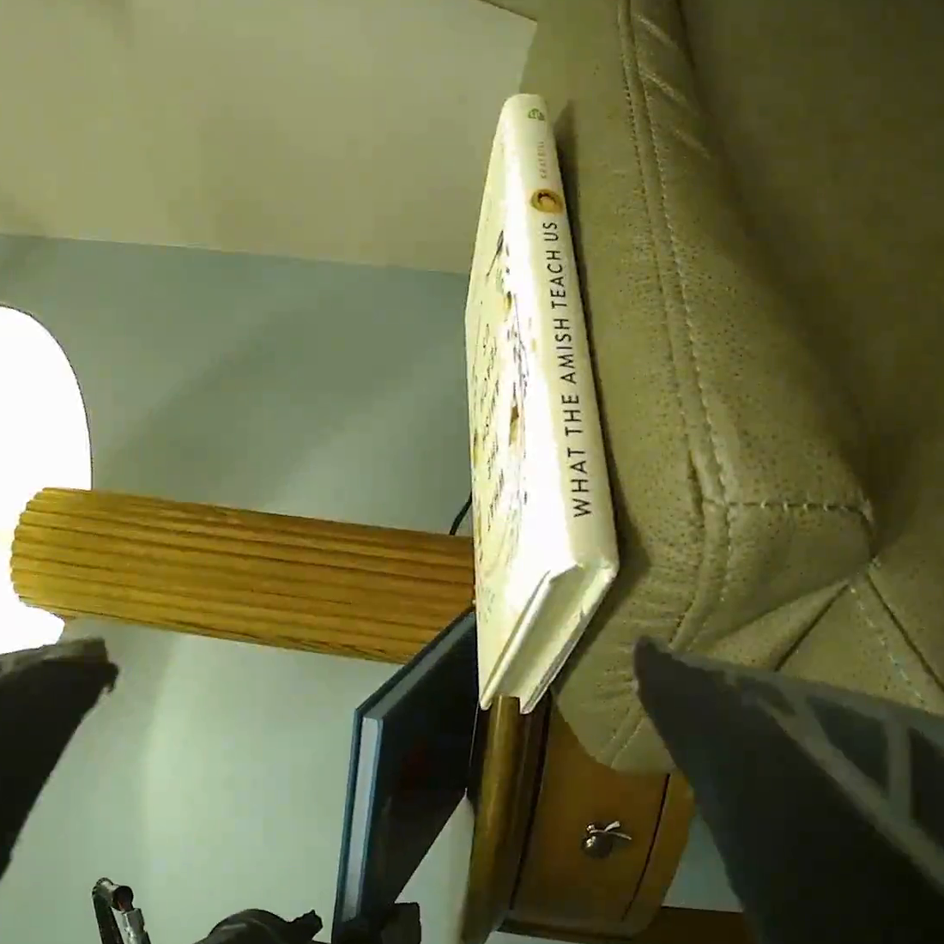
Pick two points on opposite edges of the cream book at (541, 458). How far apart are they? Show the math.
Physical span ≈ 20.7 cm
Endpoints: (529, 94), (550, 684)
Span in pixels = √((550 − 529)² + (684 − 94)²) = 590 px
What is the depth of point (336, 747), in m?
1.01
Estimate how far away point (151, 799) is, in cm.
98.0
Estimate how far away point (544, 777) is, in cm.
49.6
